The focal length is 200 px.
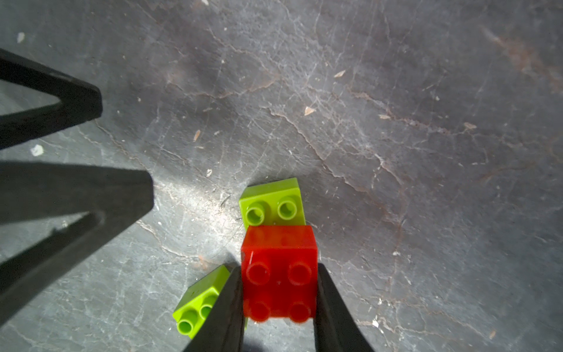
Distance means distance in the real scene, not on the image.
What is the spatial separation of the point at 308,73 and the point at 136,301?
178 millimetres

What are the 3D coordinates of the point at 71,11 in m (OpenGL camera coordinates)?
(-0.113, 0.082, -0.108)

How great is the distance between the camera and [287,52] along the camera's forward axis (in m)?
0.107

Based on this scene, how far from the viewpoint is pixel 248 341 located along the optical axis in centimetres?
13.7

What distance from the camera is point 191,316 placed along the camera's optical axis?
110 millimetres

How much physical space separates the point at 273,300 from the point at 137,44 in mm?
142

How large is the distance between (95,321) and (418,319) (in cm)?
22.2

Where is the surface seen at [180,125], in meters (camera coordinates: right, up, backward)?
(-0.057, 0.025, -0.116)

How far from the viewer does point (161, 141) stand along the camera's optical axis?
0.386 feet

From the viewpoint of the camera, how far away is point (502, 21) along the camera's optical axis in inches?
3.98

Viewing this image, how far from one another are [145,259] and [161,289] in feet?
0.073

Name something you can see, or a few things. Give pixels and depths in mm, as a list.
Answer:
- lime brick [273,201]: 100 mm
- red brick [278,247]: 82 mm

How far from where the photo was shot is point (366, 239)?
123 millimetres

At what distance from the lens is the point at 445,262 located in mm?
123

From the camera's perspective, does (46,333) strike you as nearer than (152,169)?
No

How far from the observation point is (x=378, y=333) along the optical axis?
0.132 m

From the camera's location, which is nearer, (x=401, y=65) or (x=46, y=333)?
(x=401, y=65)
